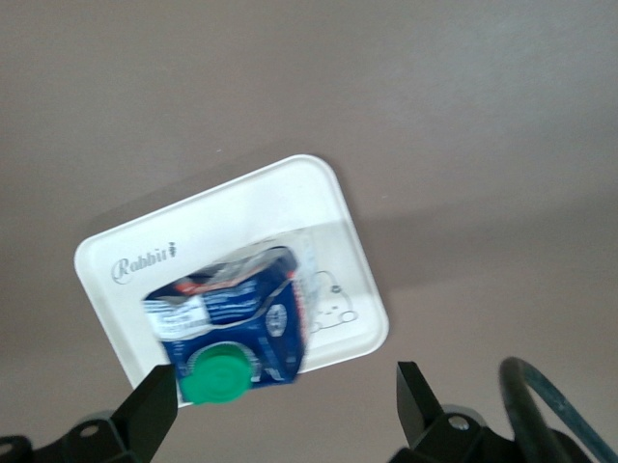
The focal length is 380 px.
Relative to where the gripper currently aims, the carton seen at [242, 323] lies 2.3cm left and 1.2cm up.
In the pointing direction, the distance still to close between the jaws and the carton seen at [242, 323] is 2.4cm.
